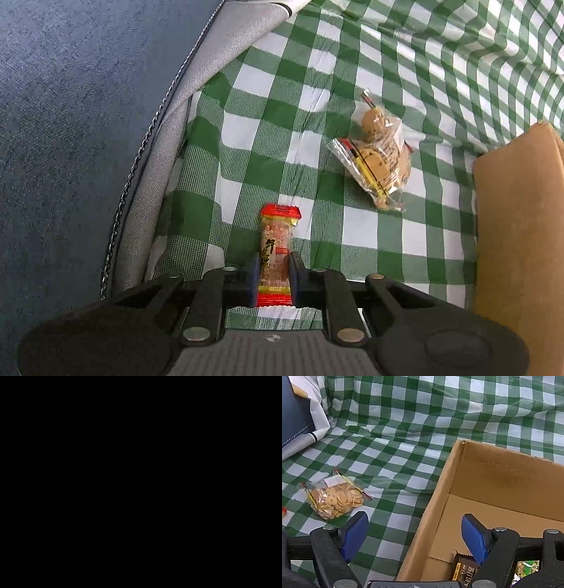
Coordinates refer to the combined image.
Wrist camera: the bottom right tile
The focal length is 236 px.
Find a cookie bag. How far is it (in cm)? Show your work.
Position in the image: (336, 498)
Edges: (329, 476), (344, 514)
Size in the image = sqrt((344 - 329)^2 + (514 - 476)^2) = 41 px
Real size ≈ 6.5 cm
Distance from the camera = focal length * real size / size in the image = 236 * 6.5 / 41 = 37.4 cm
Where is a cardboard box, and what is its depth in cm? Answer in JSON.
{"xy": [527, 481], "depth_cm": 32.6}
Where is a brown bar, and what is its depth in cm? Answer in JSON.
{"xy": [464, 569], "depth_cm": 24.3}
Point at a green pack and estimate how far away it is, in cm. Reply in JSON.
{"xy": [526, 567], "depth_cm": 22.6}
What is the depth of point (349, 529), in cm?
9.9
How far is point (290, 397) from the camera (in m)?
0.451
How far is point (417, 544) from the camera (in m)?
0.169
